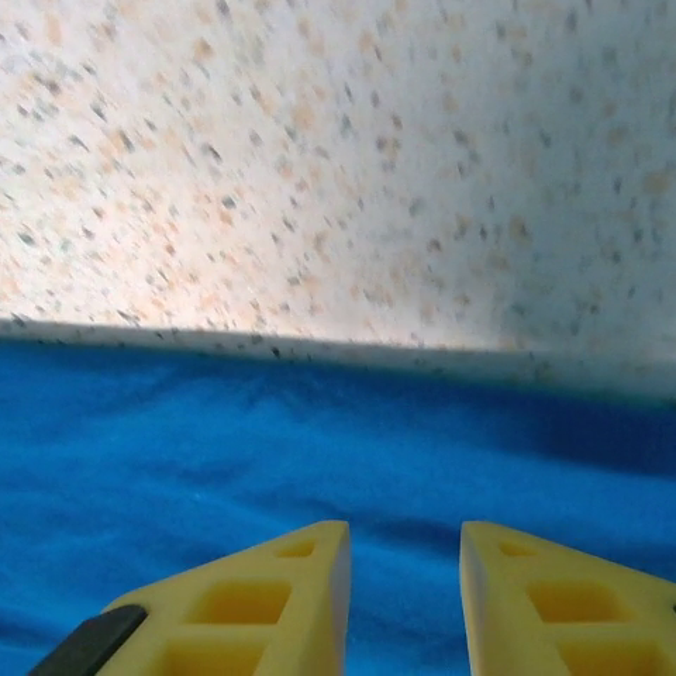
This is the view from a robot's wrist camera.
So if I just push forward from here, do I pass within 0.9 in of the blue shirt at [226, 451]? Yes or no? no
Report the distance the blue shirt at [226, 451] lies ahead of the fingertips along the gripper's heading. 42 mm
